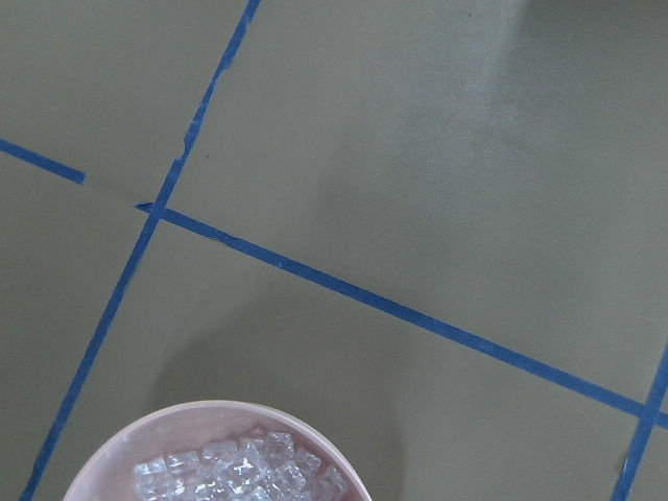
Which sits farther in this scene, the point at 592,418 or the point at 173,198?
the point at 173,198

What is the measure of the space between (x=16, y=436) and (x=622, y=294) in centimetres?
48.4

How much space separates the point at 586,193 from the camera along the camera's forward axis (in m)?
0.37

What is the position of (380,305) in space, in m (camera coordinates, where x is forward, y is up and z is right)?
(0.372, -0.044, 0.035)

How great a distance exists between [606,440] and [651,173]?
7.92 inches

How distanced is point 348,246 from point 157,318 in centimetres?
16.4

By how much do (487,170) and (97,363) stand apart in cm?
34.6

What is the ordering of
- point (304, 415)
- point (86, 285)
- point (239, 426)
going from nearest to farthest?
point (239, 426) → point (304, 415) → point (86, 285)

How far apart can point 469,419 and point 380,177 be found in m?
0.20

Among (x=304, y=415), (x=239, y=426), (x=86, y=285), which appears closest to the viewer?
(x=239, y=426)

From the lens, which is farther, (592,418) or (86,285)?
(86,285)

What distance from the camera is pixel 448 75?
391 millimetres

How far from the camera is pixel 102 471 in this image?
29.5 cm

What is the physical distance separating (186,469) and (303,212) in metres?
0.21

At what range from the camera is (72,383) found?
387 millimetres

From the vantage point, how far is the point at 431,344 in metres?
0.36

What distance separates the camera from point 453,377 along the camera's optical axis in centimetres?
36.0

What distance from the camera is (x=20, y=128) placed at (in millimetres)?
422

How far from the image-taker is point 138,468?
1.077ft

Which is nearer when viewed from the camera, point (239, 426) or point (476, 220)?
point (239, 426)

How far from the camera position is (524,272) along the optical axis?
1.197 ft

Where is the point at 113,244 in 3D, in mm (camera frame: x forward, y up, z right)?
(399, 3, -184)

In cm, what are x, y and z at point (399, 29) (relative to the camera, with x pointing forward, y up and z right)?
(40.0, 18.2, 5.3)
